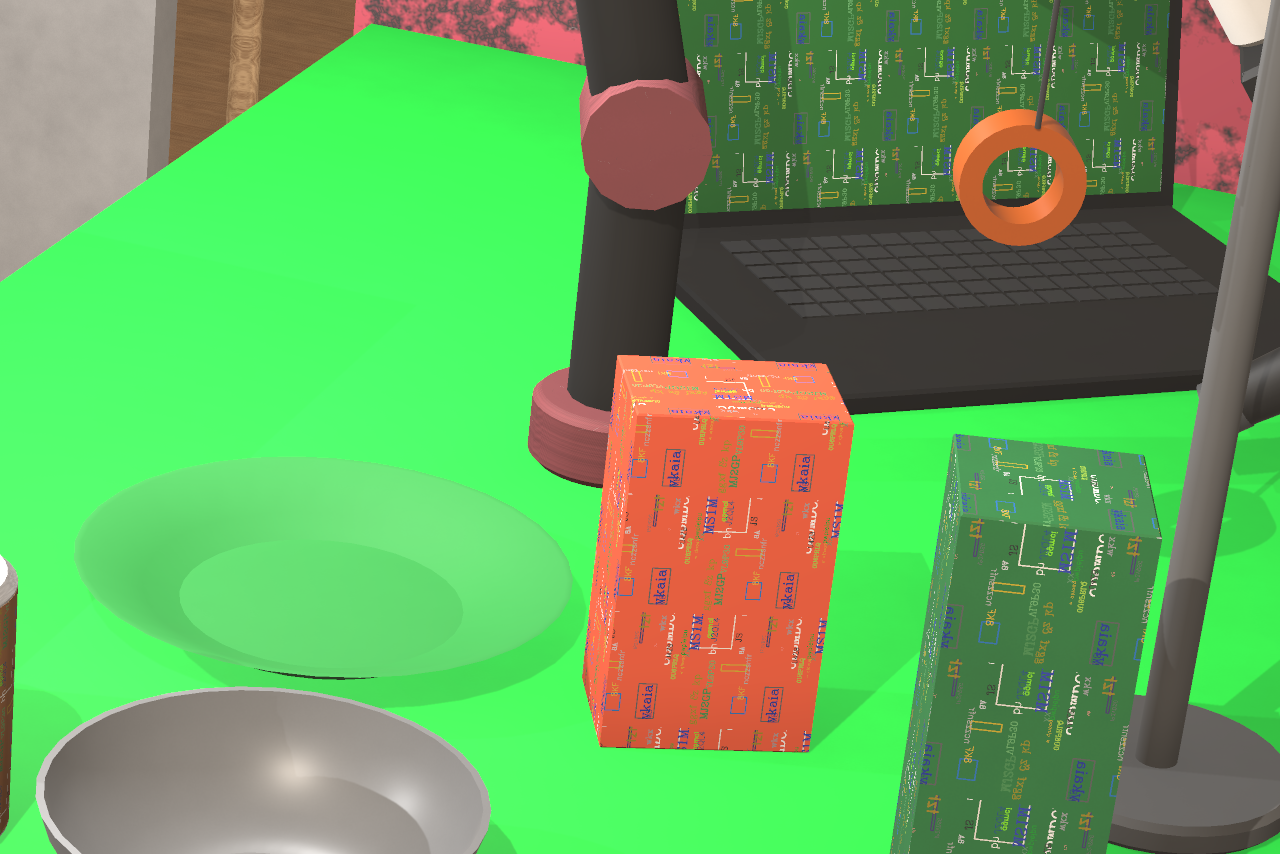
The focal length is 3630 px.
How much distance separates the camera from the plate @ (x=323, y=567)?
A) 0.8 meters
B) 1.6 meters
C) 0.2 meters
D) 0.4 meters
B
Is the box @ (x=715, y=553) less than 0.8 meters out from the lens?
A) Yes
B) No
B
Nearer to camera: the spot at pixel (x=125, y=515), or the spot at pixel (x=40, y=289)?
A) the spot at pixel (x=125, y=515)
B) the spot at pixel (x=40, y=289)
A
Quick one: depth of the laptop @ (x=884, y=225)?
A) 3.4 meters
B) 2.1 meters
C) 1.3 meters
D) 0.8 meters
B
Let me know the depth of the spot at pixel (x=930, y=0).
A) 3.1 meters
B) 2.1 meters
C) 4.6 meters
B
Quick one: depth of the spot at pixel (x=1086, y=26)?
A) 0.2 meters
B) 1.0 meters
C) 2.1 meters
D) 0.5 meters
C
More than 0.7 meters between the camera and the spot at pixel (x=609, y=12)?
A) Yes
B) No
A
